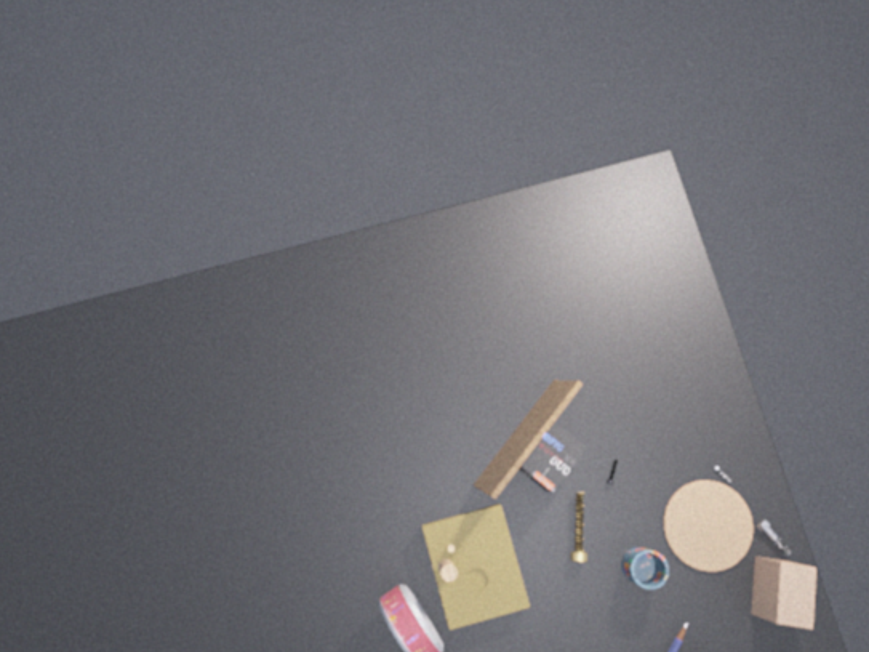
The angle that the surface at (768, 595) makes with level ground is 90 degrees.
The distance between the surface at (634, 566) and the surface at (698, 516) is 97 millimetres.
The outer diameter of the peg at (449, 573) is 18 millimetres.
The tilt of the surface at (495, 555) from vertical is 90 degrees.
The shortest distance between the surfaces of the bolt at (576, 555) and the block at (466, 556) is 63 millimetres.
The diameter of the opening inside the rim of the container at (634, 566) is 37 millimetres.
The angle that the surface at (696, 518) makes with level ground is 0 degrees.
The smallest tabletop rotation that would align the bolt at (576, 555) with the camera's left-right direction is 87 degrees.
